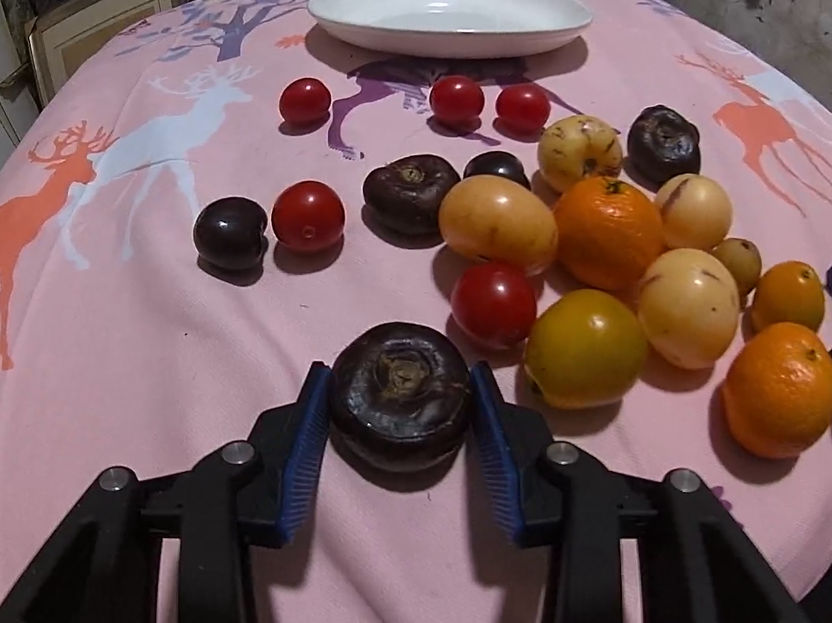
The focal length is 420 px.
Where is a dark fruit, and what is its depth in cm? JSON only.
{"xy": [398, 401], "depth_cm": 10.6}
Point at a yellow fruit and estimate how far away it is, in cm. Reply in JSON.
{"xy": [585, 355], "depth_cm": 10.5}
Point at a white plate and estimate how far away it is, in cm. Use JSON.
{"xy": [410, 13], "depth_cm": 36.4}
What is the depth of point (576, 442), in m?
0.115
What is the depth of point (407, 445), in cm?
10.0
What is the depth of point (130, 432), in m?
0.119
